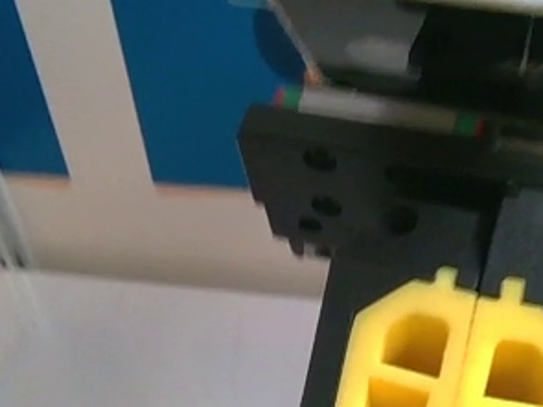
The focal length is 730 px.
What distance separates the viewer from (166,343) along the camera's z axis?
2.732ft

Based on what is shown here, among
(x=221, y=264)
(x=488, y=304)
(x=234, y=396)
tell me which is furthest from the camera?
(x=221, y=264)

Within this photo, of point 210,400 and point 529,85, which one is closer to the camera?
point 529,85

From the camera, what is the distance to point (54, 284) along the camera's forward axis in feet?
3.138

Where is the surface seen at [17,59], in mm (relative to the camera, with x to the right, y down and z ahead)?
(-281, -157, 856)

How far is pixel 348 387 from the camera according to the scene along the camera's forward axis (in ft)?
0.401

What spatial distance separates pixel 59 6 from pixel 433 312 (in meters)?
0.757

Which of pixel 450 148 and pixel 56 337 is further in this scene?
pixel 56 337

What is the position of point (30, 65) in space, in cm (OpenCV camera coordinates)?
(-26.6, -15.1, 85.4)

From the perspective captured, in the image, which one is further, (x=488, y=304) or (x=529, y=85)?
(x=488, y=304)

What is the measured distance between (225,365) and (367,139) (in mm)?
686

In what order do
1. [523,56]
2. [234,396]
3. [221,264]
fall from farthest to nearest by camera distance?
[221,264], [234,396], [523,56]

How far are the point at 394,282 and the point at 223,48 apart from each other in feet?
2.194

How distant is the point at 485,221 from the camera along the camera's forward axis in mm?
129

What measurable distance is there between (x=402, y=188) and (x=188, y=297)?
2.574 feet

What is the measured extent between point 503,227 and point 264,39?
0.651m

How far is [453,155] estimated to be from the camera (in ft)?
0.432

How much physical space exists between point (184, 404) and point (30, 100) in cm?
39.8

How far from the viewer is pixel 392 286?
126 mm

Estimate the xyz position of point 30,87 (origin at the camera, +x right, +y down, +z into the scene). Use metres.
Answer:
(-0.272, -0.129, 0.871)

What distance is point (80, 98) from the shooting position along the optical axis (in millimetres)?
858

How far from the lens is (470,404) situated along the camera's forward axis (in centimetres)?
11.5

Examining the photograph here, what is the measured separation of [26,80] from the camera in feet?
2.843
